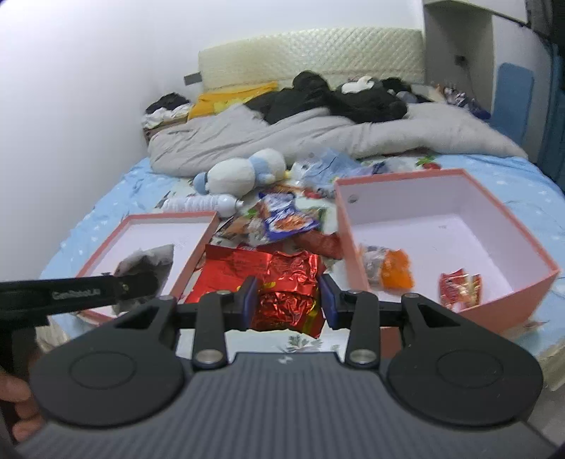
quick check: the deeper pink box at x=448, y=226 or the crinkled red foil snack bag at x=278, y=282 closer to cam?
The nearer one is the crinkled red foil snack bag.
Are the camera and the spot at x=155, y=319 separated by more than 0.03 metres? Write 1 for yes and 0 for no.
1
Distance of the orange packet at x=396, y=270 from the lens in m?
The camera is 0.41 metres from the orange packet at x=396, y=270.
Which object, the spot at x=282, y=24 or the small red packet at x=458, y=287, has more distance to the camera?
I'd go with the spot at x=282, y=24.
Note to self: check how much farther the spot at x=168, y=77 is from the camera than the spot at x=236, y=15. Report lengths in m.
By about 0.33 metres.
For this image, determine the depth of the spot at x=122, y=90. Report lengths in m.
It's roughly 1.52 metres from the lens.
